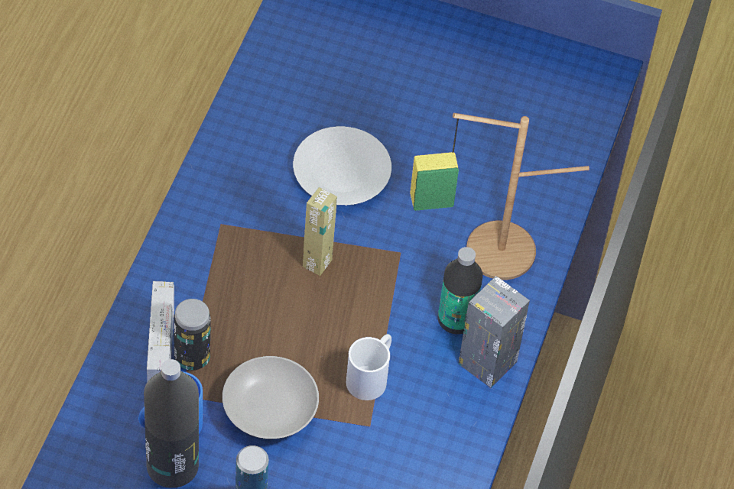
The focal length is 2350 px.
1. depth of pixel (515, 334)
4.02 metres.
2. What's the distance to pixel (238, 263) from the camera position?
4.22 metres.
3. Is it the case that the sponge @ (433, 181) lies farther from the camera than pixel (37, 63)? Reply YES or NO.
NO.
4. Find the depth of the bowl @ (271, 397).
4.06 metres.
5. I want to know how far the box @ (160, 326) is from the camera.
4.02 metres.
6. Camera-wise, pixel (146, 190) or pixel (295, 386), which is closer?
Pixel (295, 386).
7. Tell me if pixel (540, 487) is nearer to the camera than 6 metres. Reply YES or NO.
YES.
